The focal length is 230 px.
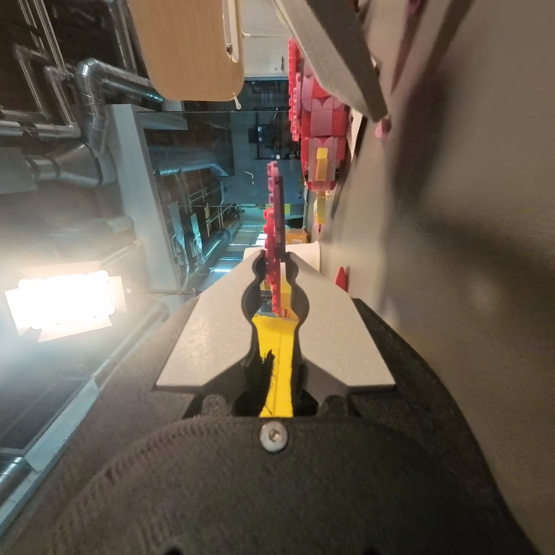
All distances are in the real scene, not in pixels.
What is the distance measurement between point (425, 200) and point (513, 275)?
40mm

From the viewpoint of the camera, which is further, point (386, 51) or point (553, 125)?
point (386, 51)

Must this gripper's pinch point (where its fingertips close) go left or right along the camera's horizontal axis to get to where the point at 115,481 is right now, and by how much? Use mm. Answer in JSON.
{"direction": "left", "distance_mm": 31}

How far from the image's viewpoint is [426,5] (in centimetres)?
8.1

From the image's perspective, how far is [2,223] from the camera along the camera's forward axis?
1895 millimetres

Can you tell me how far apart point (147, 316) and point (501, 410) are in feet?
12.747

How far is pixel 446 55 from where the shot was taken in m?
0.069

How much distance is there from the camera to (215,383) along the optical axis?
0.064 metres

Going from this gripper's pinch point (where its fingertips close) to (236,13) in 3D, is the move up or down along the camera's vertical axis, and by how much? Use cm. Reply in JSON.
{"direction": "up", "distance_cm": 44.3}

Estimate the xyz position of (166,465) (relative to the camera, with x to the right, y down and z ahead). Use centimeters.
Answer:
(-2.2, 3.7, 4.6)

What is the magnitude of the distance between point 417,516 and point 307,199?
0.570 metres

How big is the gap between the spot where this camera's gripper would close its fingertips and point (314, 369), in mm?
94

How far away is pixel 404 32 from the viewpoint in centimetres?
9.7

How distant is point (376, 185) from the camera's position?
0.398 ft

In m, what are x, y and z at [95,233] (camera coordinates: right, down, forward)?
(-1.920, -0.463, 2.460)

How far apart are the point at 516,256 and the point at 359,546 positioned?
0.193ft

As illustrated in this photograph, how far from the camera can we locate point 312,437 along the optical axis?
0.050m

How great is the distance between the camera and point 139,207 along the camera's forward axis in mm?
2986

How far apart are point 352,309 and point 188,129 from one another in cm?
539.5

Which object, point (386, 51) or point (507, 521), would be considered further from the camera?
point (386, 51)

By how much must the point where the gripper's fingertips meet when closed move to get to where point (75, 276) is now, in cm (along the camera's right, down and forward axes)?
(-82.2, 1.1, 79.3)

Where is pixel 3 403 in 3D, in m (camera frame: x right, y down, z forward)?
(-2.267, 1.041, 1.929)

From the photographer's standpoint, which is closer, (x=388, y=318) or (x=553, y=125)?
(x=553, y=125)

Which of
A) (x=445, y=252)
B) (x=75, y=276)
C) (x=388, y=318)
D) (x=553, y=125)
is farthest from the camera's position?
(x=75, y=276)

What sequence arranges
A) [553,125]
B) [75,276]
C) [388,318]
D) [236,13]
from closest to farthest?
[553,125], [388,318], [236,13], [75,276]

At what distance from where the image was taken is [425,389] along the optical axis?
0.063 meters

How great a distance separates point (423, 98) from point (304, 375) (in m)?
0.102
